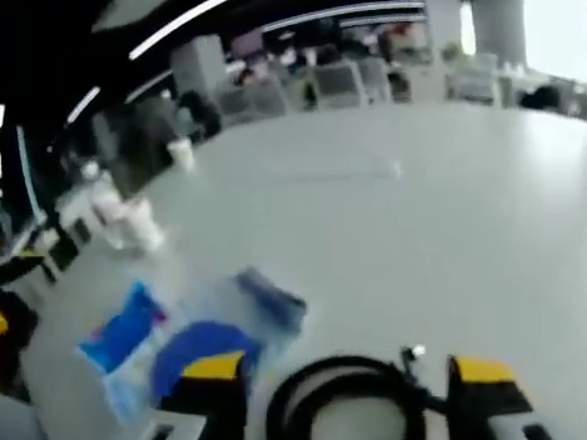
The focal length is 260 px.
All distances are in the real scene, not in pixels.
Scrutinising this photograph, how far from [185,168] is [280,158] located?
0.344 meters

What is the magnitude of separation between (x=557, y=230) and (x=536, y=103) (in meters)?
2.249

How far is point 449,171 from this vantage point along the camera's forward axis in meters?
0.365

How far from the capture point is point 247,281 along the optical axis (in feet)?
0.840

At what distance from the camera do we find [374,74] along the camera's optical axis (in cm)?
228.4

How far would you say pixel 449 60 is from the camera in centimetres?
239.1

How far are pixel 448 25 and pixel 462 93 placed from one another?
9.527 ft

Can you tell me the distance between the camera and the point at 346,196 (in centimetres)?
37.4

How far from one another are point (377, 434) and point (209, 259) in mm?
279

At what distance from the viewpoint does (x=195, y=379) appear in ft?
0.273

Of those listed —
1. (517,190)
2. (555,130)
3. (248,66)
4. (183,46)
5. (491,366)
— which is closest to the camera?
(491,366)

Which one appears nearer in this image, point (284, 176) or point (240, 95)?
point (284, 176)

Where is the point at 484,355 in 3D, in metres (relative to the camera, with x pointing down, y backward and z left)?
(0.100, -0.139, -0.137)

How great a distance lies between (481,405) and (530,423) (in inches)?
0.74

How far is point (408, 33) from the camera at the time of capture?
4162mm

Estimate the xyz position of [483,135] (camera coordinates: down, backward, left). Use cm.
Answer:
(-20.4, -46.7, -41.6)

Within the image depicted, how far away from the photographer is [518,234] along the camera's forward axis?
0.722 ft

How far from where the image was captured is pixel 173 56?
427.1cm

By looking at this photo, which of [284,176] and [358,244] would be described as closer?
[358,244]

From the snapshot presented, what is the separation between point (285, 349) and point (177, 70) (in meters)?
5.784

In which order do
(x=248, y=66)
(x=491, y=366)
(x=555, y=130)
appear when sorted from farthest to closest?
(x=248, y=66) > (x=555, y=130) > (x=491, y=366)

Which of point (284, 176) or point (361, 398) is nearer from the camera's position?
point (361, 398)

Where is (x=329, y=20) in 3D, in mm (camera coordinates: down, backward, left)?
(-2416, -2531, -298)
